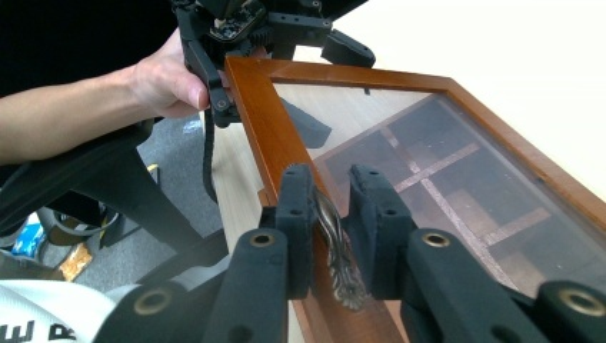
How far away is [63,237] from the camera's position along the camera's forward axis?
4.679ft

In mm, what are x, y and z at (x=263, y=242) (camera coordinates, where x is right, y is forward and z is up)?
(-9, 74, -17)

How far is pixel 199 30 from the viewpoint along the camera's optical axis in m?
0.20

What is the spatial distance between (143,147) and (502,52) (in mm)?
1822

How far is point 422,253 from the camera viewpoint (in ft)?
0.22

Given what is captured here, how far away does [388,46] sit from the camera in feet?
1.35

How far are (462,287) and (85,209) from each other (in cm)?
156.3

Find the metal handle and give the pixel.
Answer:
(336, 250)

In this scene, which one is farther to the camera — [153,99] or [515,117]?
[515,117]

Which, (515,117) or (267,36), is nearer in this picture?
(267,36)

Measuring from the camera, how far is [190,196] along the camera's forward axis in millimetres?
1415

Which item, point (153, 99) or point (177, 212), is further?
point (177, 212)

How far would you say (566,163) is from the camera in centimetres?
25.5

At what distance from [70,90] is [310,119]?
284 mm

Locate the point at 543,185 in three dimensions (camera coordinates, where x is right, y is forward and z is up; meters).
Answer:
(0.161, 0.205, -0.009)

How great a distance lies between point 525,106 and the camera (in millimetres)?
294

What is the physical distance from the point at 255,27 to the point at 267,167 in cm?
13.1

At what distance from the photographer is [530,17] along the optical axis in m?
0.35
